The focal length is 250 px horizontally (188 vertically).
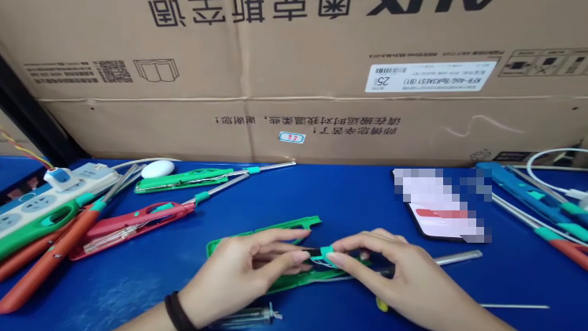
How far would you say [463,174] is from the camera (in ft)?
1.42

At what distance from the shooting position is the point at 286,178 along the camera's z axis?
451 millimetres

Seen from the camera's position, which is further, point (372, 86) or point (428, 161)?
point (428, 161)

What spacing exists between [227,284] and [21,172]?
22.16 inches

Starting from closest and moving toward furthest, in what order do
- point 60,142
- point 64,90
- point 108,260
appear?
1. point 108,260
2. point 64,90
3. point 60,142

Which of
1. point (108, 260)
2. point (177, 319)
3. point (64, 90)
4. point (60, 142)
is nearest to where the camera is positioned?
point (177, 319)

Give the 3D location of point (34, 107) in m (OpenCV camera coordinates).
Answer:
(-0.449, -0.130, 0.377)

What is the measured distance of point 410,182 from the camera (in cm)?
44.2

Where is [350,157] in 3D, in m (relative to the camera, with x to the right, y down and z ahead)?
(0.098, -0.021, 0.468)

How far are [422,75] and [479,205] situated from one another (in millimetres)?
251

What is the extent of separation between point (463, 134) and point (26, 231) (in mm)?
640

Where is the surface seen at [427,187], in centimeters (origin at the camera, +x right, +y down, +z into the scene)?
(21.0, 4.4, 44.0)

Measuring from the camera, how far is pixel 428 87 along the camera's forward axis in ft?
1.14

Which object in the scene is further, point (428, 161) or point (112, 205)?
point (428, 161)

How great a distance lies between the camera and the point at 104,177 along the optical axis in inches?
15.35

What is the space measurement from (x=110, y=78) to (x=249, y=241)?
1.188 feet

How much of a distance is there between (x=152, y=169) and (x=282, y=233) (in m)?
0.29

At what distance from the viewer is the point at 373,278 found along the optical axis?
0.800ft

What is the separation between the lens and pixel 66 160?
1.508 feet

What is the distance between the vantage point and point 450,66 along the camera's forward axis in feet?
1.06

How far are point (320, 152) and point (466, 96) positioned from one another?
0.23 meters

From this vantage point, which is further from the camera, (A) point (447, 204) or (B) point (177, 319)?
(A) point (447, 204)

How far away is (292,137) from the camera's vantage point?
1.400 ft
